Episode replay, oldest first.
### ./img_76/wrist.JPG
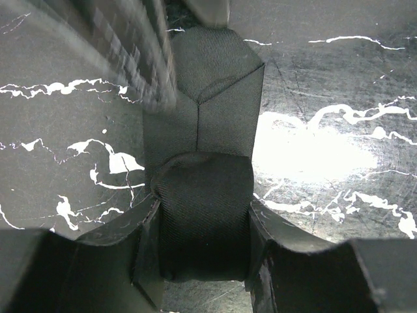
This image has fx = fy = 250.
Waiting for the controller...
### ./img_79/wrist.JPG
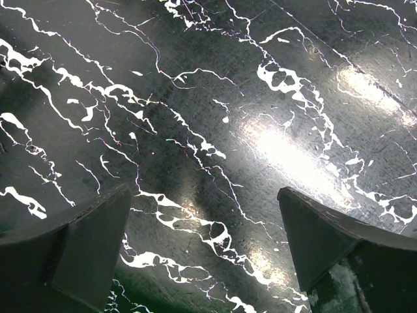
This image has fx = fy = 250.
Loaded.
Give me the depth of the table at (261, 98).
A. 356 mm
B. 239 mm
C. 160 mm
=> B. 239 mm
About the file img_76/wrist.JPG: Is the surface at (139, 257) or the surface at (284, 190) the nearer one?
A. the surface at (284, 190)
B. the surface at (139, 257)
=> B. the surface at (139, 257)
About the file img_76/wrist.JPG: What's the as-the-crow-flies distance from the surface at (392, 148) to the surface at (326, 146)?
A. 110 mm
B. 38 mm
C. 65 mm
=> B. 38 mm
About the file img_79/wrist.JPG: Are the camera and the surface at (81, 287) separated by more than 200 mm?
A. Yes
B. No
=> B. No
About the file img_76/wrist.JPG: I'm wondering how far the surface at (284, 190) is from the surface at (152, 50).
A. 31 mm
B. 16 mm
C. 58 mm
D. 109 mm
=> D. 109 mm
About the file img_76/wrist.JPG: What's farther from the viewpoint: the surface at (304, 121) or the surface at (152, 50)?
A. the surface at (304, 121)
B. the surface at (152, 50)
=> A. the surface at (304, 121)
